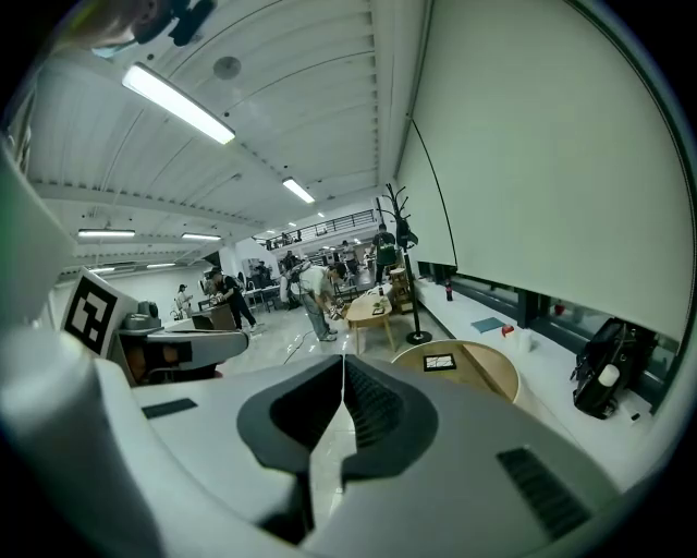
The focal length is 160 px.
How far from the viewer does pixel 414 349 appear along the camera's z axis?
0.886 meters

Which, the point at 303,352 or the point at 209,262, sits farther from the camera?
the point at 209,262

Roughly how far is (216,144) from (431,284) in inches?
144.97

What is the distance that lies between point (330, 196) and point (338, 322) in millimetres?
2692

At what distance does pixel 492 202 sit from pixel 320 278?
197.7 cm

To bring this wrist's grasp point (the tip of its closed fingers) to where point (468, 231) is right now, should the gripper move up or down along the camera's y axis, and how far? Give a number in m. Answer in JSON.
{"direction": "up", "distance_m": 0.423}

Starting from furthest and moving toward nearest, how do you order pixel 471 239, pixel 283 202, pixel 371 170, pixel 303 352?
pixel 283 202
pixel 371 170
pixel 303 352
pixel 471 239

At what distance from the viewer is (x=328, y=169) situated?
2885mm

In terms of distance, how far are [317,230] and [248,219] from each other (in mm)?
2028

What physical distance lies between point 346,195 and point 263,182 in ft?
7.507

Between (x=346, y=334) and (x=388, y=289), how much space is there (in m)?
1.073

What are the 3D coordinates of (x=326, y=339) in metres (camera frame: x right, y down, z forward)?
(-0.296, 0.911, 2.257)

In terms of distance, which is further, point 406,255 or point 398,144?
point 398,144

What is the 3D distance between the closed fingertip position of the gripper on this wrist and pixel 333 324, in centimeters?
290.4

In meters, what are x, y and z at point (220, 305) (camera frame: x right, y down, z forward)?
(-2.534, 0.600, 2.811)

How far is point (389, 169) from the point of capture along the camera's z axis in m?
2.836

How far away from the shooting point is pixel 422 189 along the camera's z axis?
1.928 meters

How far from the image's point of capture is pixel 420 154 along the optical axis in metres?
1.592

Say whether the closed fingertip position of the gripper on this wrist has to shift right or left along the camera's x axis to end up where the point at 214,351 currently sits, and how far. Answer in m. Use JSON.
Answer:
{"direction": "left", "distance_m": 0.115}

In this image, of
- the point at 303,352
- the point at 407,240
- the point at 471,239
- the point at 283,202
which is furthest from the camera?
the point at 283,202

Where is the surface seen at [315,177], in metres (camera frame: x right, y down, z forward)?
(-0.648, -2.027, 3.060)

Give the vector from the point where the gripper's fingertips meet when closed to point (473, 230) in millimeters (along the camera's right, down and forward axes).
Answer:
(1016, -415, 998)

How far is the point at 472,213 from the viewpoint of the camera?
41.60 inches

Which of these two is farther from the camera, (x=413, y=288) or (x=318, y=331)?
(x=318, y=331)

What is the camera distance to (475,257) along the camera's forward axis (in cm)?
115.9

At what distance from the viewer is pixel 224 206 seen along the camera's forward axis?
9.861 ft

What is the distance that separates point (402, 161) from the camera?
2352mm
